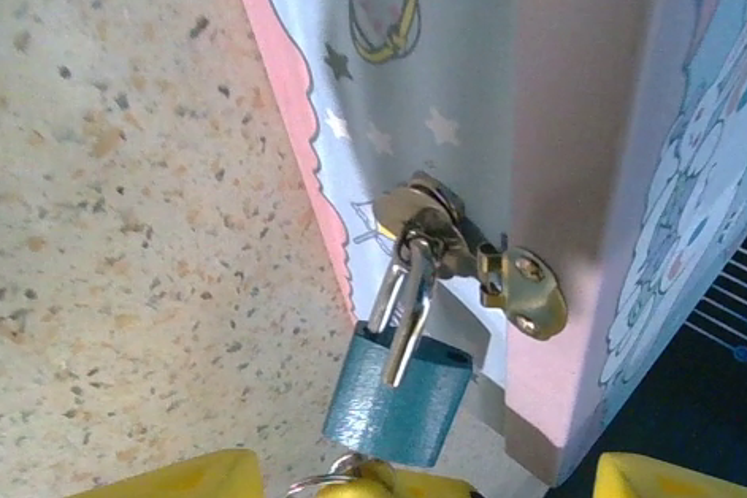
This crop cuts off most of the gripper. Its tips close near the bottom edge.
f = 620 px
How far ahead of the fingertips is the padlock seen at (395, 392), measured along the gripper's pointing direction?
Close to 2.7 centimeters.
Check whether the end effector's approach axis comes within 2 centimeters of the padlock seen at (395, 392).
yes
